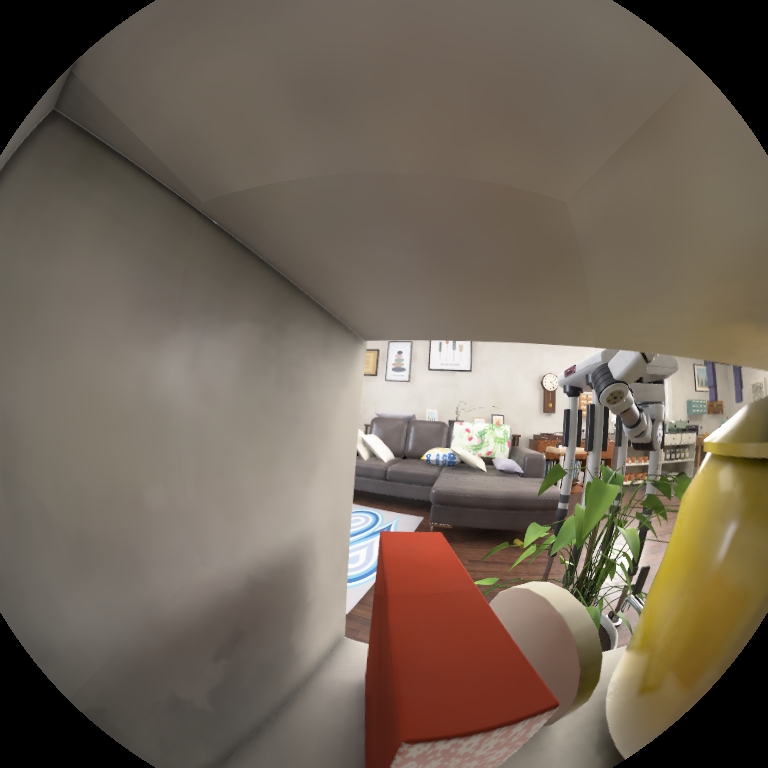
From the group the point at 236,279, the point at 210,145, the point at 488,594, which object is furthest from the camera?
the point at 488,594

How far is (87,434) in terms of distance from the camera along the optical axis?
4.9 centimetres

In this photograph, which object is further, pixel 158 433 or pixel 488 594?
pixel 488 594

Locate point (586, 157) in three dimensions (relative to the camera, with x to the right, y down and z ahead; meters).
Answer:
(0.063, -0.070, 0.044)

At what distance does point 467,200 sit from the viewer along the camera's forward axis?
0.080 metres

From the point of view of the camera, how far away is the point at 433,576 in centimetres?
12.2

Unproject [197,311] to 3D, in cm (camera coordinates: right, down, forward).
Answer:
(-8.2, -3.2, 9.6)

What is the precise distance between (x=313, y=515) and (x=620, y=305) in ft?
0.894

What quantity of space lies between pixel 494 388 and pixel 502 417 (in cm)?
44.5

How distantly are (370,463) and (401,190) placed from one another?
2702 millimetres

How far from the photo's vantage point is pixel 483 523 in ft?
5.406

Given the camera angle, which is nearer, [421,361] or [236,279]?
[236,279]

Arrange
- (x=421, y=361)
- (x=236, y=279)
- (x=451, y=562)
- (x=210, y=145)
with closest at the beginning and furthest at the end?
(x=210, y=145) < (x=236, y=279) < (x=451, y=562) < (x=421, y=361)

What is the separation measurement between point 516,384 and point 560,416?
0.838 metres

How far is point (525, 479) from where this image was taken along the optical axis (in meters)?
2.014

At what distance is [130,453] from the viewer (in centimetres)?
6.6

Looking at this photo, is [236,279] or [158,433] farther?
[236,279]

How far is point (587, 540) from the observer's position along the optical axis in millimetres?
1422

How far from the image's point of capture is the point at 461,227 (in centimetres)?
9.6

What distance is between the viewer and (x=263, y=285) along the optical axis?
0.445ft

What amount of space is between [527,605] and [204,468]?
245mm

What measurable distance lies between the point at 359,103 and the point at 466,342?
13.369 feet

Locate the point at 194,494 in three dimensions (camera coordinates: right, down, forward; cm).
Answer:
(-8.6, 5.0, 9.4)
